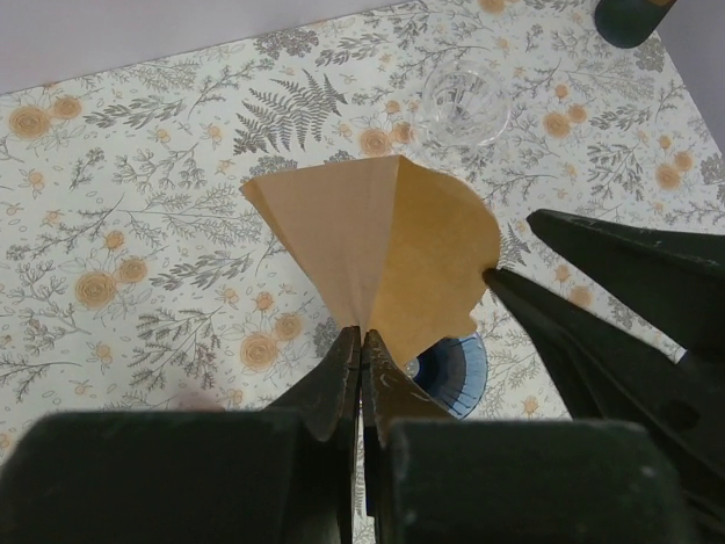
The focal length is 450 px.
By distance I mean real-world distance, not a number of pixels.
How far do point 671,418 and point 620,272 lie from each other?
0.062m

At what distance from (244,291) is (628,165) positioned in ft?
1.807

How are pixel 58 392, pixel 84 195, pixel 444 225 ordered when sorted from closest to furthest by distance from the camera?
pixel 444 225
pixel 58 392
pixel 84 195

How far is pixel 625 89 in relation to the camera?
66.0cm

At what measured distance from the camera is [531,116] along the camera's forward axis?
620 millimetres

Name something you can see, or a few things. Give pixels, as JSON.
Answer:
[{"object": "clear glass", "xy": [463, 102]}, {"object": "filter", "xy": [388, 245]}]

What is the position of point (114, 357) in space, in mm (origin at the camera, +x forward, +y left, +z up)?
(464, 256, -89)

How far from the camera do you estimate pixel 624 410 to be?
12.8 centimetres

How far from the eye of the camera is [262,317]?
500 millimetres

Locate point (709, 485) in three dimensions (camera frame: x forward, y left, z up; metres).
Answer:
(0.107, -0.084, -0.051)

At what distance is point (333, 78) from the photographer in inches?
22.67

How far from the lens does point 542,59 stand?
2.108ft

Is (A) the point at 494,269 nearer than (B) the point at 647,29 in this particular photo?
Yes

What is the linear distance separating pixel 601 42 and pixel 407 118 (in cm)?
34.3

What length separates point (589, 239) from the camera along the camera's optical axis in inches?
6.22

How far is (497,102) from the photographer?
0.613 metres

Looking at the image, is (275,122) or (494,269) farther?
(275,122)

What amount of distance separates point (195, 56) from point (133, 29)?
7.6 centimetres
